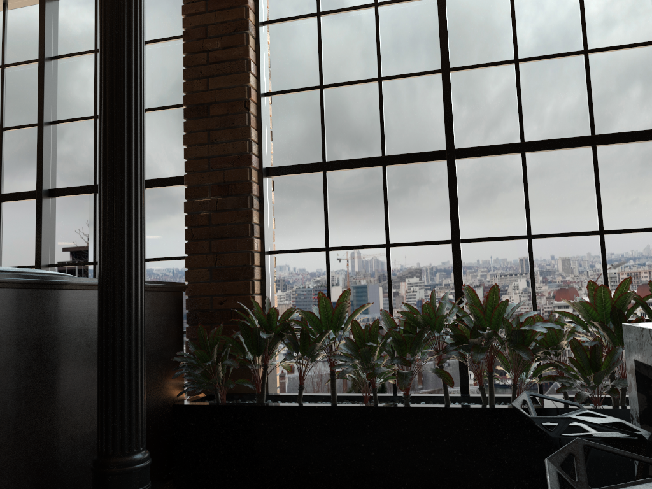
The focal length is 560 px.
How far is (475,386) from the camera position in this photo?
10.9 ft

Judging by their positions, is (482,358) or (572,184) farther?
(572,184)

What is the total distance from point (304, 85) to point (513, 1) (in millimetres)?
1391

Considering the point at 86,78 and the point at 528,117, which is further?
the point at 86,78

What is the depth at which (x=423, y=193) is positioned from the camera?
350cm

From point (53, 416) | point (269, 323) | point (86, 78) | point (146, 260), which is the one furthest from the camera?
point (86, 78)

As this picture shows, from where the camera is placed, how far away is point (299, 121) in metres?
3.75

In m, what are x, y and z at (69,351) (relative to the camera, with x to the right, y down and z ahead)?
(-1.15, 0.48, 2.53)

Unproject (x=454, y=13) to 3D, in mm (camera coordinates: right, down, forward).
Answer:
(811, -1455, 3551)

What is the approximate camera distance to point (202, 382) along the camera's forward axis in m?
3.27

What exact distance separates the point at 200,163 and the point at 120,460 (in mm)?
1933

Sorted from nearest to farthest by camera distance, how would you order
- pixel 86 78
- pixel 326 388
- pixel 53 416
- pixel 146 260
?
pixel 53 416 < pixel 326 388 < pixel 146 260 < pixel 86 78

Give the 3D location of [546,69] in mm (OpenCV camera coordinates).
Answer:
(1321, -1050, 3381)

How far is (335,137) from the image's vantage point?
3.67m

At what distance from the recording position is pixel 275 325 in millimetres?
3187

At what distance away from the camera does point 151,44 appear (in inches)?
161

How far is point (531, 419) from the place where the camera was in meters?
1.30

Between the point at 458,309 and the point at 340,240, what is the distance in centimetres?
93

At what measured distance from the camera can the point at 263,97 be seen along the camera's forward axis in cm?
380

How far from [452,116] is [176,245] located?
2.02 metres

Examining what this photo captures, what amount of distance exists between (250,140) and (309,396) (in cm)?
164

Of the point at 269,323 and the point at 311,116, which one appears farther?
the point at 311,116

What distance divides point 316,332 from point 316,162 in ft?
3.65
